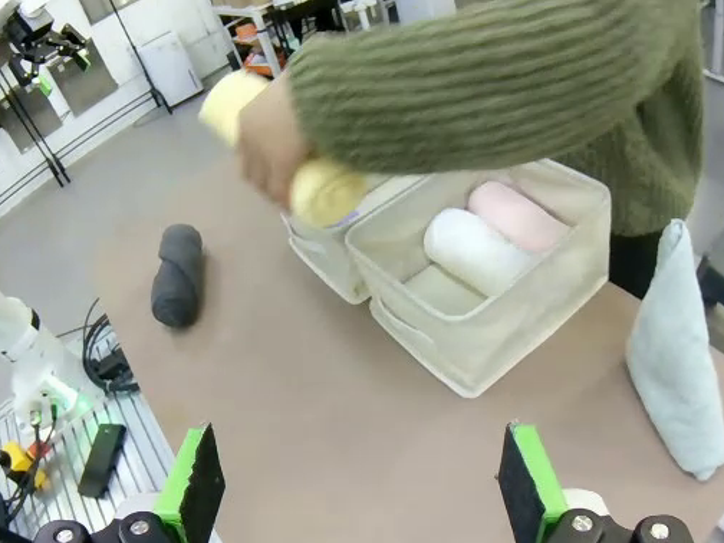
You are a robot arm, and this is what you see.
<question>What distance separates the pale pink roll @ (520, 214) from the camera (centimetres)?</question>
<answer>69.4 cm.</answer>
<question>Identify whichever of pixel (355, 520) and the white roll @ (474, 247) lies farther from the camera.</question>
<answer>The white roll @ (474, 247).</answer>
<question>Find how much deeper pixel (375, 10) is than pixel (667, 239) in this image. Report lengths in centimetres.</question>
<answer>289.9 cm.</answer>
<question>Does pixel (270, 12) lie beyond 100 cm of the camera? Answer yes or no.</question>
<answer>Yes.</answer>
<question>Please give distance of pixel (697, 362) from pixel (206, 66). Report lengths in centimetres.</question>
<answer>469.7 cm.</answer>
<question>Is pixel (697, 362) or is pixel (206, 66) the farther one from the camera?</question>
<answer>Pixel (206, 66).</answer>
